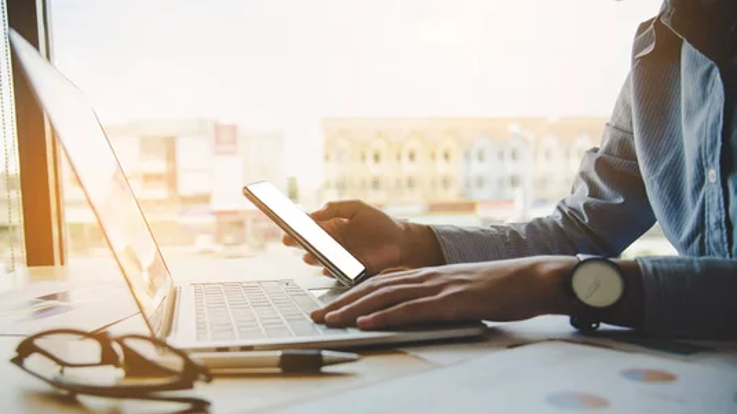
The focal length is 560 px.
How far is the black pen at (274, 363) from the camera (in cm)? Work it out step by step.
Edge pixels: (192, 359), (358, 359)
Physical size parallel to the image plane ≈ 14.0 cm
Size in pixels = 358 - 192 = 166 px
Depth = focal length * physical size / size in pixels = 560 * 14.0 / 166 = 47.2 cm
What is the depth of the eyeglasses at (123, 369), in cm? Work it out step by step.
Edge pixels: (14, 352), (210, 378)
Physical size parallel to the image plane ≈ 15.0 cm
Size in pixels = sqrt((210 - 14)^2 + (378 - 352)^2) = 198 px
Depth = focal length * physical size / size in pixels = 560 * 15.0 / 198 = 42.4 cm
